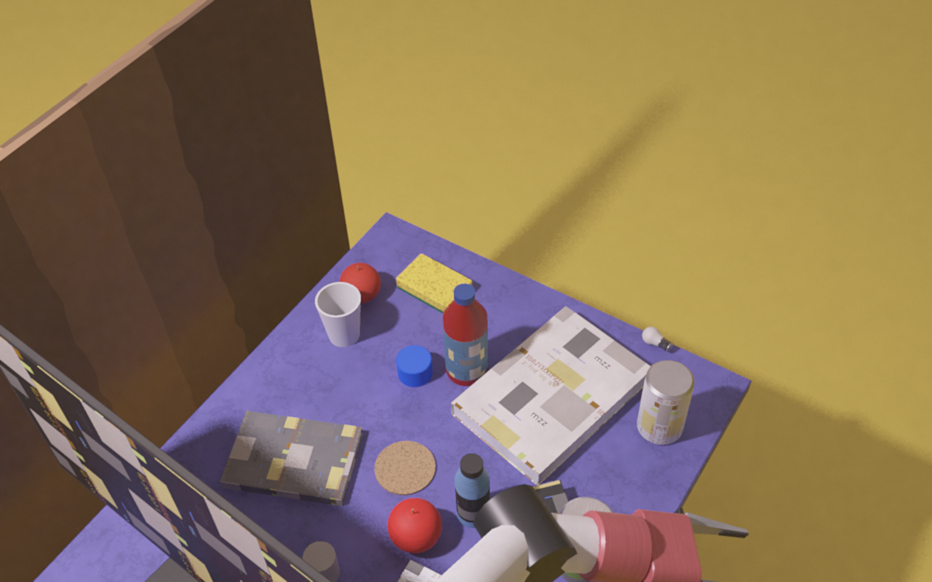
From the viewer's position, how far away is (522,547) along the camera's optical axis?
101.2cm

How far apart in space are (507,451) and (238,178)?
578mm

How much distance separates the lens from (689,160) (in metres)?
2.741

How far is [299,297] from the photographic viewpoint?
188.7 cm

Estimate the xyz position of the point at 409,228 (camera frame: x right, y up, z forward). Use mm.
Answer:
(-96, 106, 1774)

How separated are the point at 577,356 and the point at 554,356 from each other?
34 mm

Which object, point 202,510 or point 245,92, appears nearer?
point 202,510

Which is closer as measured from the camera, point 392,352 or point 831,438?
point 392,352

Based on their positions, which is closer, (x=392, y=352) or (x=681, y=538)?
(x=681, y=538)

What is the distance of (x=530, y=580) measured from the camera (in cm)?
103.3

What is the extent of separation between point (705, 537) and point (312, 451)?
932 millimetres

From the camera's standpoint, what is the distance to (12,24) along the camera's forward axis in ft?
10.493

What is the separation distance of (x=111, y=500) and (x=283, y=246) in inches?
23.16

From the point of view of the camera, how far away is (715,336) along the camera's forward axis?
7.763 ft

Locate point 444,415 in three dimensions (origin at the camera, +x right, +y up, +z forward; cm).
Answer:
(-3.2, -18.3, 152.9)

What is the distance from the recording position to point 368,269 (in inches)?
64.60

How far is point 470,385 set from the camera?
61.48 inches
